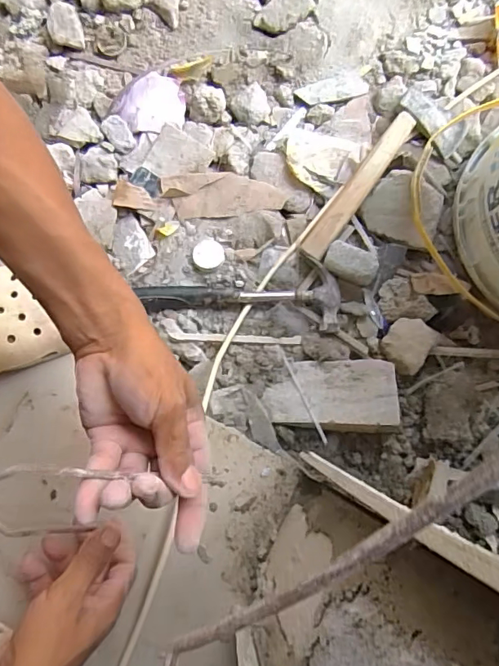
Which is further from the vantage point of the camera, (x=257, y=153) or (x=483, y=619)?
(x=257, y=153)

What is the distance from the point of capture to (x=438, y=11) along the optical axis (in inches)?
26.80

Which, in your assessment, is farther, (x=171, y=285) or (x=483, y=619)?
(x=171, y=285)

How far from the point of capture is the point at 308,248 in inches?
24.25

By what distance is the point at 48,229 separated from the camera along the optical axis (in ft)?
1.01

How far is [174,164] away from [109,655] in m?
0.55

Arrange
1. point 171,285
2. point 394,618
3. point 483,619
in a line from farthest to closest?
point 171,285, point 394,618, point 483,619

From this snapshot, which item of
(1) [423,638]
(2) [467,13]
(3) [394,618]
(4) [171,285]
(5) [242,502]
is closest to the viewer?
(1) [423,638]

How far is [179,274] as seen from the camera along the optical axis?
616 mm

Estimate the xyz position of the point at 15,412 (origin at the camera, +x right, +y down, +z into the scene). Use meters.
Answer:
(-0.252, 0.082, 0.517)

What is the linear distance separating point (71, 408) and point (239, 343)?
0.21 meters

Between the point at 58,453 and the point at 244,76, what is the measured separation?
1.814 feet

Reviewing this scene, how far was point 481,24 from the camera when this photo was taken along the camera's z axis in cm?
67.6

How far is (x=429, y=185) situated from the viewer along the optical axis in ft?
2.00

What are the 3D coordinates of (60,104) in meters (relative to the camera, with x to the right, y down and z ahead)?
(-0.275, -0.333, 0.651)

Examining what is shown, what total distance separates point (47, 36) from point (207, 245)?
15.75 inches

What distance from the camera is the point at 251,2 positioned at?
0.64m

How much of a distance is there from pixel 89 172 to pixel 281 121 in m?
0.28

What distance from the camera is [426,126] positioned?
2.044 feet

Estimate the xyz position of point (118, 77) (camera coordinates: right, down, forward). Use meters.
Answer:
(-0.189, -0.369, 0.645)

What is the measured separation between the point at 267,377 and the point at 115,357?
29.4 centimetres

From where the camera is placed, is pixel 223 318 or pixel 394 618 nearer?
pixel 394 618

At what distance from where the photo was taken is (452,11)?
67.8 centimetres
